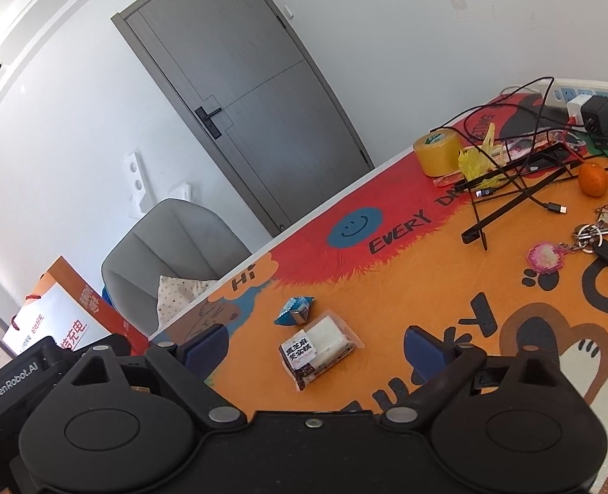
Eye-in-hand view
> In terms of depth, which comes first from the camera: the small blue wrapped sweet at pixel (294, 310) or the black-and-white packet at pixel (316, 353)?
The black-and-white packet is nearer the lens.
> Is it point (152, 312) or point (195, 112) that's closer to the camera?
Point (152, 312).
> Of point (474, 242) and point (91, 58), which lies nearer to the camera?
Point (474, 242) sits closer.
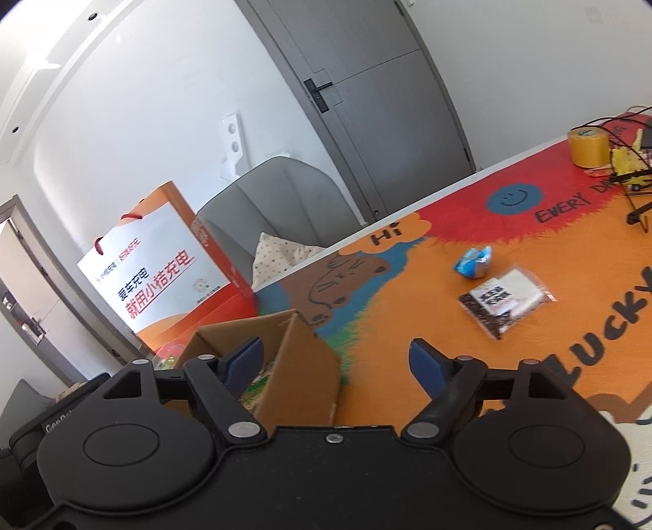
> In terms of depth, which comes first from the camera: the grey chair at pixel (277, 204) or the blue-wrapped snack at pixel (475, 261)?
The blue-wrapped snack is nearer the lens.
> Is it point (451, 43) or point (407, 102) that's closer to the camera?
Point (451, 43).
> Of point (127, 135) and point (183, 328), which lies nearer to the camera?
Point (183, 328) sits closer.
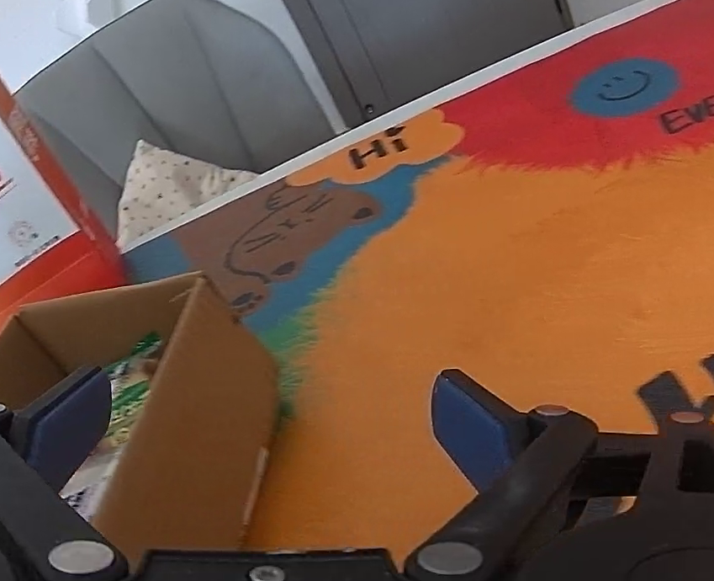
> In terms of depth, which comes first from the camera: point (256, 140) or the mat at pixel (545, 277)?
The mat at pixel (545, 277) is nearer the lens.
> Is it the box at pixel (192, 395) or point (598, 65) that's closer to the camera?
The box at pixel (192, 395).
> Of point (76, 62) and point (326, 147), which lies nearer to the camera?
Point (326, 147) sits closer.
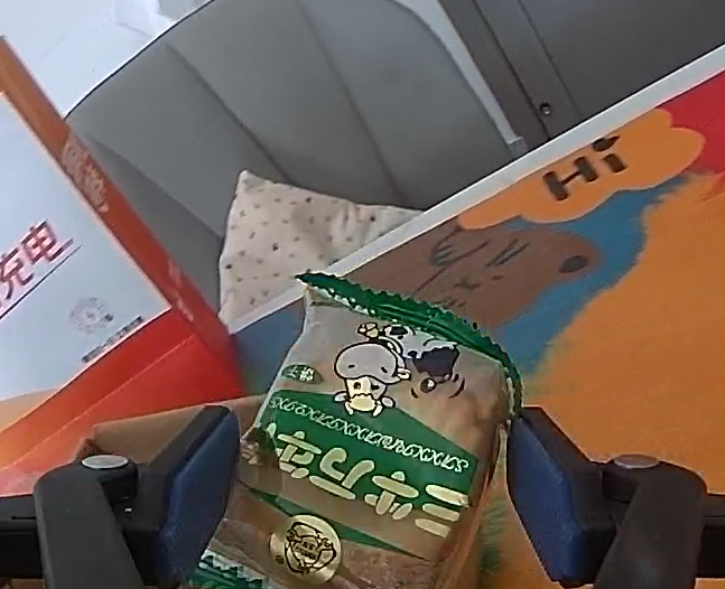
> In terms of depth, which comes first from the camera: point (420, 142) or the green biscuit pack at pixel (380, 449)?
The green biscuit pack at pixel (380, 449) is nearer the lens.
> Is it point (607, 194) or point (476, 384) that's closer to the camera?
Point (476, 384).
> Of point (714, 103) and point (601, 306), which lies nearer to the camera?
Point (601, 306) sits closer.
